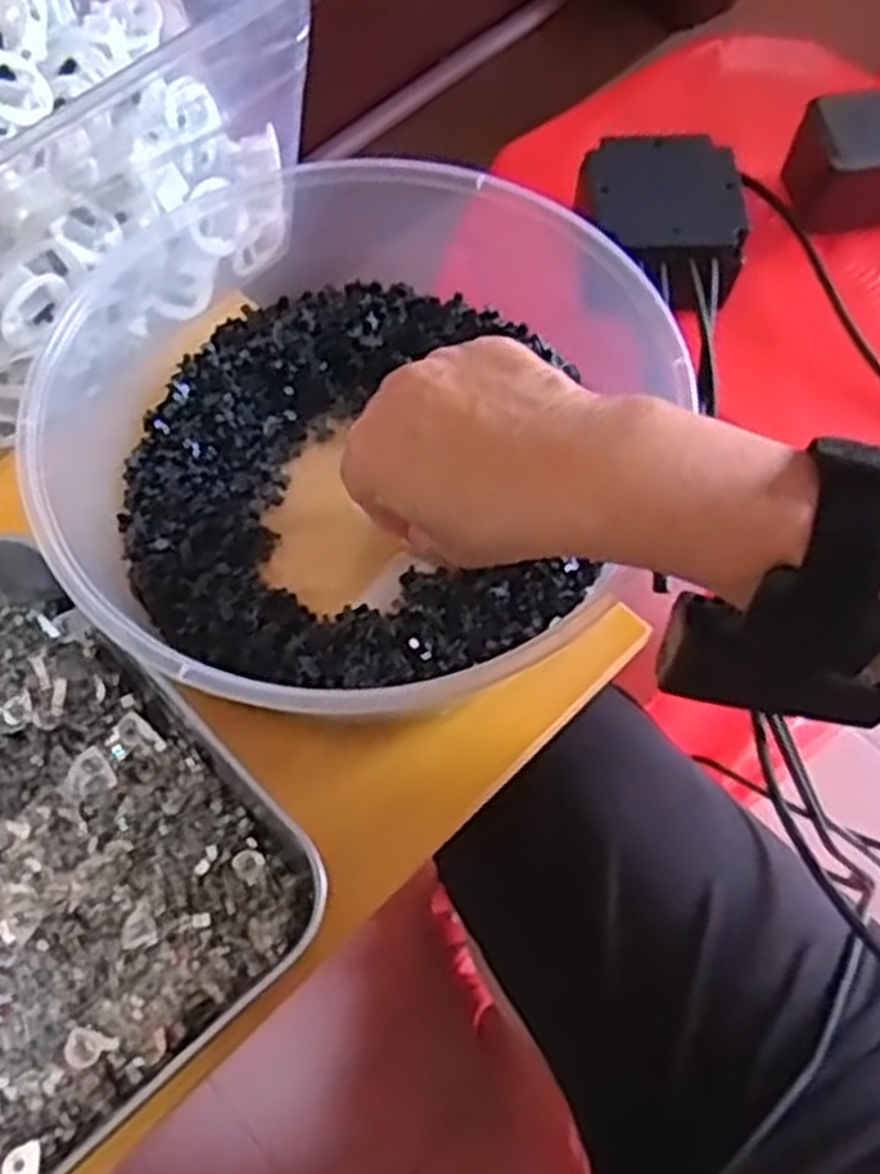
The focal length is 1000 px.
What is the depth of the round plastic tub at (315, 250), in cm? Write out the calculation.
Endpoints: (18, 401), (693, 401)
Real size ≈ 27.1 cm
Size in pixels = 693 - 18 = 675 px
Depth = focal length · real size / size in pixels = 1000 · 27.1 / 675 = 40.1 cm
